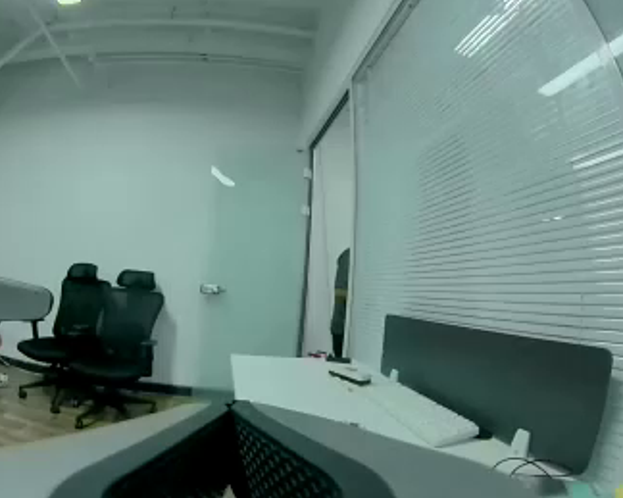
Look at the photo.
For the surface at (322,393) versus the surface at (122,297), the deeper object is the surface at (122,297).
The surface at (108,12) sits 1.91 metres from the camera.
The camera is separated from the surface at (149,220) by 2.20 metres.
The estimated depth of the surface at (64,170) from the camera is 2.03 metres.
